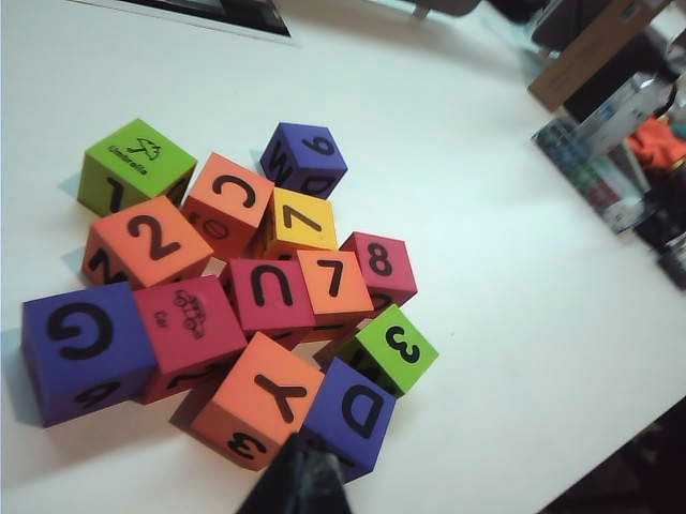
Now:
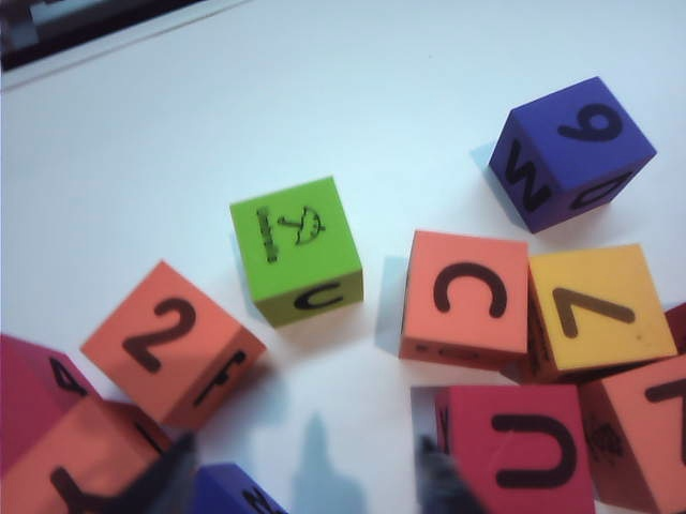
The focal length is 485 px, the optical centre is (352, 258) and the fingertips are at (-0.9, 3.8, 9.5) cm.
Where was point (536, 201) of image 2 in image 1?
[284, 177]
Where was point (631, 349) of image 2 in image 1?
[316, 242]
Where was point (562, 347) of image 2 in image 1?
[281, 230]
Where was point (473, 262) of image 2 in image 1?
[241, 179]
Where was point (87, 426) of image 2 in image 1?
out of view
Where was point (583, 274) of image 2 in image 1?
[300, 204]
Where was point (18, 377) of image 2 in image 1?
out of view
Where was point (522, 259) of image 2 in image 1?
[270, 188]
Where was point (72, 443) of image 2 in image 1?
out of view
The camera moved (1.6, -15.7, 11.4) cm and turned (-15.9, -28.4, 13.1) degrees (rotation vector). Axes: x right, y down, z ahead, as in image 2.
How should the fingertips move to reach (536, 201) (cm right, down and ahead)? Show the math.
Match in image 1: (284, 177)
Lens distortion: small
With the camera's turn undone = (284, 177) rotated by (15.9, 28.4, -13.1) degrees = (500, 9)
Shift in y = 9 - 201 = -192 px
Pixels from centre = 9 - 258 = -249 px
Depth = (focal length × move down - pixels from centre × move ahead) / shift = (485 × (-15.7) - (-249) × 11.4) / (-192) = (-7614.5 - (-2838.6)) / (-192) = -4775.9 / (-192) = 24.9 cm
Right of the camera = (x - centre x) × depth / focal length = (536 - 352) × 24.9 / 485 = 9.4 cm
Down from the camera = (y - centre y) × depth / focal length = (201 - 258) × 24.9 / 485 = -2.9 cm
From the fingertips = (right, down, depth) - fingertips = (9.4, -2.9, 24.9) - (-0.9, 3.8, 9.5) = (10.3, -6.7, 15.4) cm
Between the fingers? no
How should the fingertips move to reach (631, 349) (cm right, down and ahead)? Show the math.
Match in image 1: (316, 242)
Lens distortion: small
With the camera's turn undone = (316, 242) rotated by (15.9, 28.4, -13.1) degrees = (553, 72)
Shift in y = 72 - 349 = -277 px
Pixels from centre = 72 - 258 = -186 px
Depth = (focal length × move down - pixels from centre × move ahead) / shift = (485 × (-15.7) - (-186) × 11.4) / (-277) = (-7614.5 - (-2120.4)) / (-277) = -5494.1 / (-277) = 19.8 cm
Right of the camera = (x - centre x) × depth / focal length = (631 - 352) × 19.8 / 485 = 11.4 cm
Down from the camera = (y - centre y) × depth / focal length = (349 - 258) × 19.8 / 485 = 3.7 cm
From the fingertips = (right, down, depth) - fingertips = (11.4, 3.7, 19.8) - (-0.9, 3.8, 9.5) = (12.3, -0.1, 10.3) cm
Between the fingers? no
